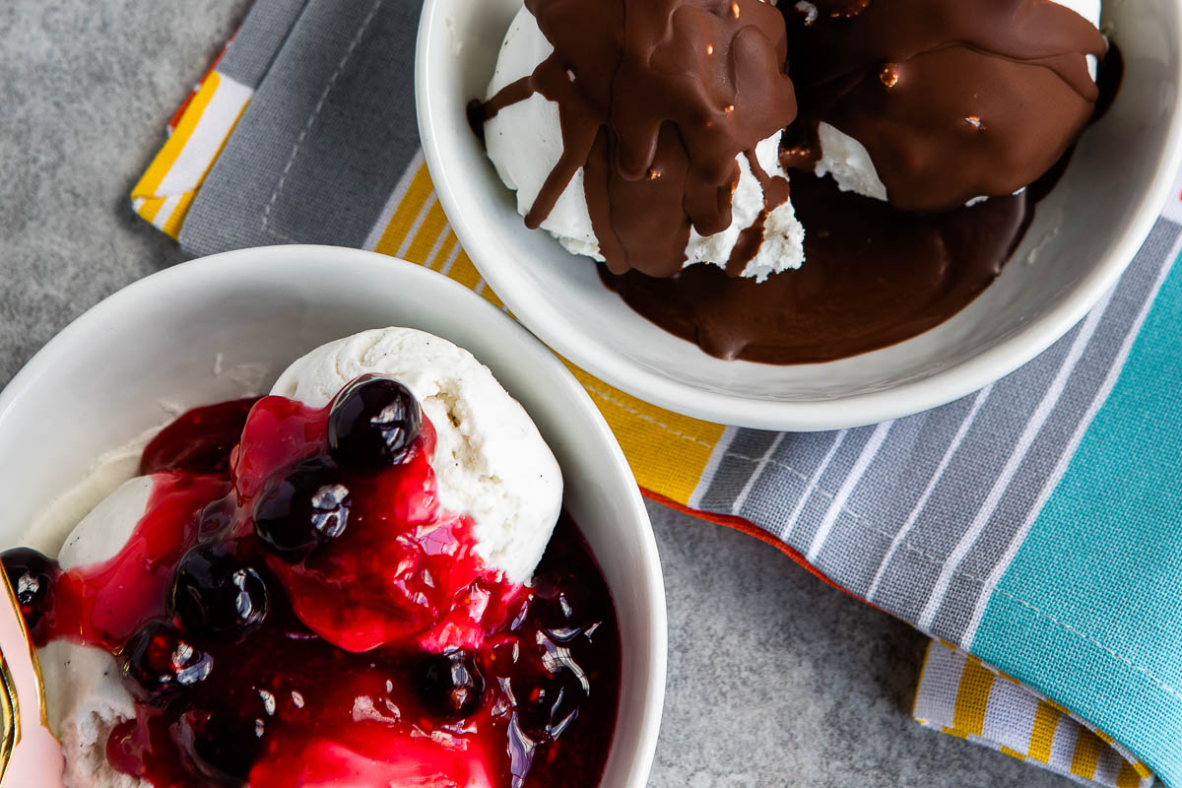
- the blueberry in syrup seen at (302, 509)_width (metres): 0.017
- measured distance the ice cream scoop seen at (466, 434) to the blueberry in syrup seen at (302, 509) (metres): 0.036
